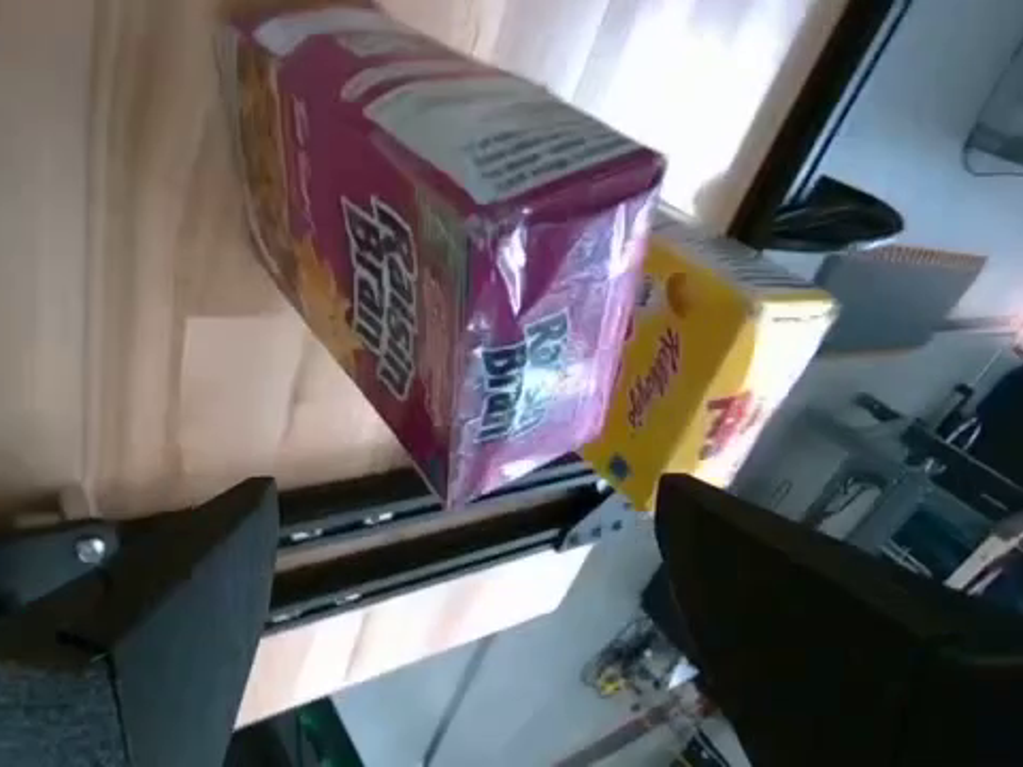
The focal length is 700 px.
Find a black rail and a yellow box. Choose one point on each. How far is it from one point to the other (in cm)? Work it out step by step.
Black rail: at (418, 542), depth ≈ 36.5 cm
Yellow box: at (706, 384), depth ≈ 18.1 cm
Offset across the image ≈ 11.0 cm
Depth offset = 36.5 - 18.1 = 18.4 cm
Distance = sqrt(offset across the image^2 + depth offset^2) = sqrt(11.0^2 + 18.4^2) = 21.4 cm
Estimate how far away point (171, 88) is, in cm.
18.6
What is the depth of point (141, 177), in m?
0.196
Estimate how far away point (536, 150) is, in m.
0.119
